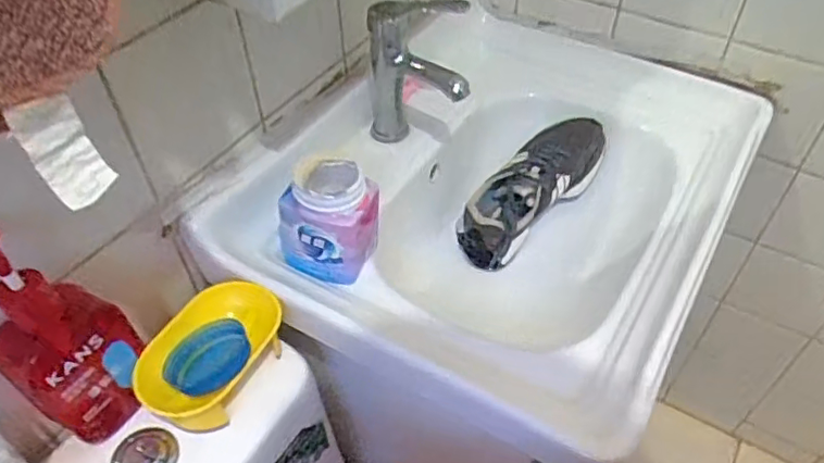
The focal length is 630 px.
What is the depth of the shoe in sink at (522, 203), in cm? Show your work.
Endpoints: (463, 253), (600, 123)
Actual size: about 25.9 cm
Apparent size = sqrt((600 - 463)^2 + (253 - 123)^2) = 189 px
Depth = focal length * actual size / apparent size = 630 * 25.9 / 189 = 86.3 cm
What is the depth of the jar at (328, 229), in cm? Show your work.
Endpoints: (328, 158), (328, 283)
Actual size: about 13.2 cm
Apparent size = 283 - 158 = 125 px
Depth = focal length * actual size / apparent size = 630 * 13.2 / 125 = 66.5 cm
